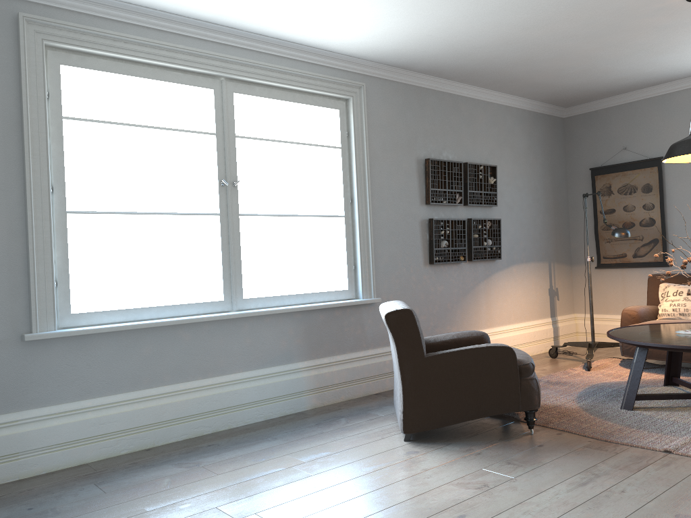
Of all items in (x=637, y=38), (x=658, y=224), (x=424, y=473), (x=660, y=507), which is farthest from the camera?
(x=658, y=224)

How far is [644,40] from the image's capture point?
4781 mm

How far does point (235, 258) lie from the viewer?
166 inches

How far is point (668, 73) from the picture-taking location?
5747 mm

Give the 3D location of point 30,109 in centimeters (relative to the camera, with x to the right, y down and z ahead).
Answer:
(-177, -81, 335)

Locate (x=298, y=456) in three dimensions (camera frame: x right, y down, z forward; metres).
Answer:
(-0.26, 1.14, 3.37)

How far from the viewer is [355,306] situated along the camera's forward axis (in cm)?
484

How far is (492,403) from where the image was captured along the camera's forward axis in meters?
3.50

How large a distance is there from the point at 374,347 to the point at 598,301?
3182mm

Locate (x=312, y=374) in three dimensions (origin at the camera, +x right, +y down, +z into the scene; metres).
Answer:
(-0.25, 0.90, 4.50)

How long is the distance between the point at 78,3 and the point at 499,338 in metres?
4.59

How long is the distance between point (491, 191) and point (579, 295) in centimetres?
192

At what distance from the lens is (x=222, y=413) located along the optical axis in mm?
4007

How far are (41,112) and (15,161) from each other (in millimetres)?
317

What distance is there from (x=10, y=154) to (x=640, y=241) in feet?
19.2

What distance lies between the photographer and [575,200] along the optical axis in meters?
6.93

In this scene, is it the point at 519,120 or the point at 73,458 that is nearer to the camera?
the point at 73,458

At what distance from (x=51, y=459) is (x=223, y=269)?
1540 mm

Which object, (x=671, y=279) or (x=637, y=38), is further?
(x=671, y=279)

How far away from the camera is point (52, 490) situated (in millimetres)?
3039

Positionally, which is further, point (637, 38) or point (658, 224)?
point (658, 224)

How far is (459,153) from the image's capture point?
227 inches

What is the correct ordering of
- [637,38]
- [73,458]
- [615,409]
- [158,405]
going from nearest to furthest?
[73,458] < [158,405] < [615,409] < [637,38]
